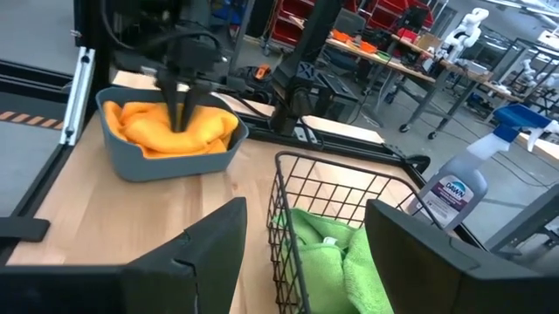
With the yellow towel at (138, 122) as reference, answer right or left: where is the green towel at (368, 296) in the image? Right.
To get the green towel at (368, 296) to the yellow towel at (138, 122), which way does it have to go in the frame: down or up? Up.
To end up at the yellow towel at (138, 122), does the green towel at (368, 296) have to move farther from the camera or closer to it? Farther.
